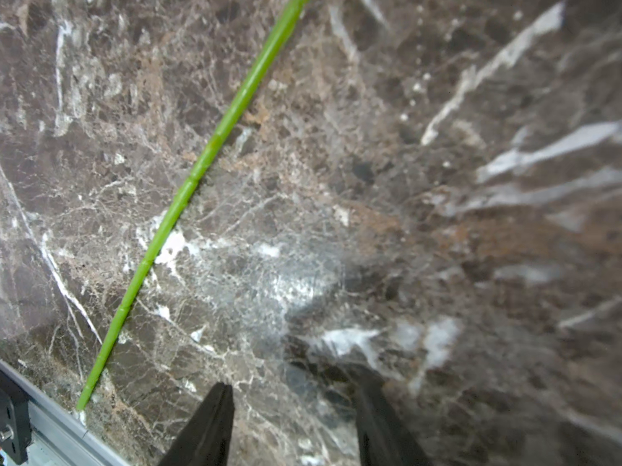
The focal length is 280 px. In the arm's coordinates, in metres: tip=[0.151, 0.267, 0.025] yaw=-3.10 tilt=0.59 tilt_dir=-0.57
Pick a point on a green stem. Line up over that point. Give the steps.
Green stem: pixel (280, 34)
Going straight down, the gripper lands at: (312, 371)
Gap right in the image ≈ -0.011 m
Gap up in the image ≈ 0.114 m
Image right, in the arm's axes = (cos(yaw), sin(yaw)) = (cos(-3.10), sin(-3.10)) = (-0.999, -0.042)
Image up, in the arm's axes = (-sin(yaw), cos(yaw)) = (0.042, -0.999)
Move = gap right × image right + gap up × image up = -0.011 × (-0.999, -0.042) + 0.114 × (0.042, -0.999) = (0.016, -0.113) m
Target = tip + move = (0.151, 0.267) + (0.016, -0.113) = (0.167, 0.154) m
Distance to move = √(0.016² + (-0.113)²) = 0.114 m
Lined up already (within 0.02 m)? 0.114 ≥ 0.02, so no
